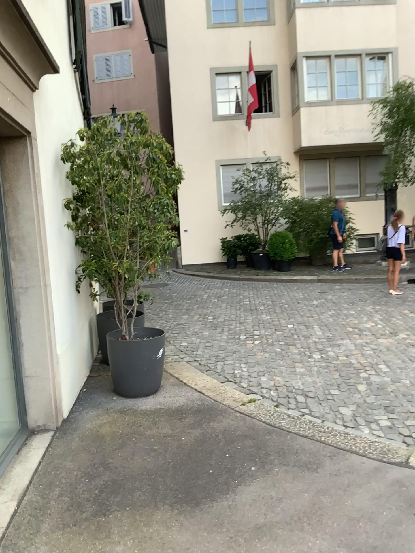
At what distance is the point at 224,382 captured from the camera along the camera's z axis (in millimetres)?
4418

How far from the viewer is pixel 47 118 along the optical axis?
3.73 m

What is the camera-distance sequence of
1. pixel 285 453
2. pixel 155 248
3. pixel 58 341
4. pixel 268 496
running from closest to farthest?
pixel 268 496
pixel 285 453
pixel 58 341
pixel 155 248

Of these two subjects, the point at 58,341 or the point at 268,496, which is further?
the point at 58,341

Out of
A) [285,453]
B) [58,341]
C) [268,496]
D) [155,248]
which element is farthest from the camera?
[155,248]

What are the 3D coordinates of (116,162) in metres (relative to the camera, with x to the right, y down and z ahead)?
(-0.83, -1.02, 4.15)

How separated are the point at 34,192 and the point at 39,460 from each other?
6.00ft

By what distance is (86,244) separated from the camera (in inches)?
186

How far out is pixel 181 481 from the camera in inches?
105

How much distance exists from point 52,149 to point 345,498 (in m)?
3.38

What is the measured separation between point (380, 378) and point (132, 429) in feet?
7.88

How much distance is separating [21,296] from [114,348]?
1.02 m

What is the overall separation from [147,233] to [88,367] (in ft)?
5.53

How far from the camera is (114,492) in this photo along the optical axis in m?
2.57

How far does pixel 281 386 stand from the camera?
4.27 metres

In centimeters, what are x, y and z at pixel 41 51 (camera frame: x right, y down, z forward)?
(-120, -159, 329)

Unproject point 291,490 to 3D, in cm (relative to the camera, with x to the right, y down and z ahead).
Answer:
(46, 120, 256)

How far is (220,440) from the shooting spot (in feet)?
10.5

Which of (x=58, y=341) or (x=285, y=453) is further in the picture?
(x=58, y=341)

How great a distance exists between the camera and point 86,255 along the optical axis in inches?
186

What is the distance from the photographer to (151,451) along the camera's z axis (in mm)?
3047

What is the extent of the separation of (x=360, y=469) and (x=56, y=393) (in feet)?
7.25
